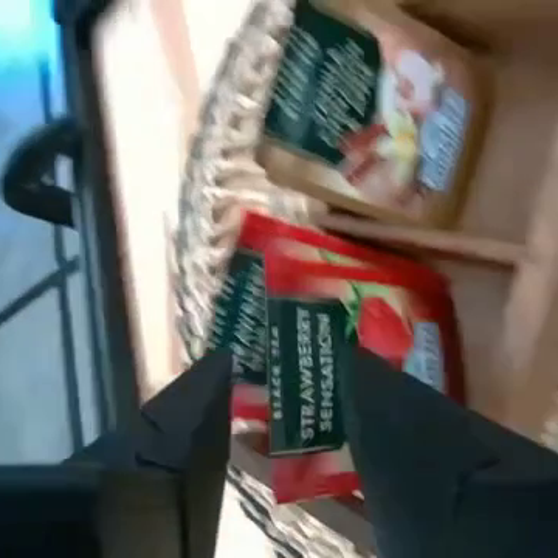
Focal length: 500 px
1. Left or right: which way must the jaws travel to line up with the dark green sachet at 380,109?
Right.
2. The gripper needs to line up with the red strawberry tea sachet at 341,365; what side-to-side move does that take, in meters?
Right 0.010 meters.
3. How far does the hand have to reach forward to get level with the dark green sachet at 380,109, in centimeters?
6.7 centimeters.
